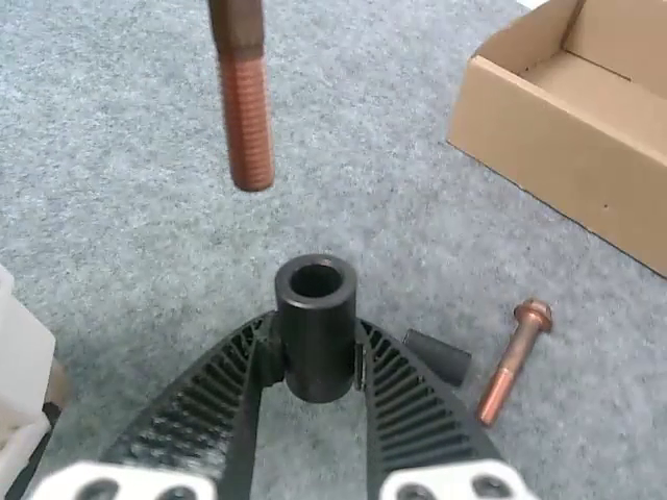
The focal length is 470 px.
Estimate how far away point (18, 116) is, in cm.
32.9
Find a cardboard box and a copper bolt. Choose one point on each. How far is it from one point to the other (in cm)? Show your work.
Cardboard box: pixel (561, 106), depth ≈ 27.4 cm
Copper bolt: pixel (534, 313), depth ≈ 25.3 cm
Difference in the image plane ≈ 11.9 cm
Depth difference = 27.4 - 25.3 = 2.1 cm
Total distance = sqrt(difference in the image plane^2 + depth difference^2) = sqrt(11.9^2 + 2.1^2) = 12.1 cm
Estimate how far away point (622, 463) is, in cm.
22.5
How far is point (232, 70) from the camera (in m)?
0.085
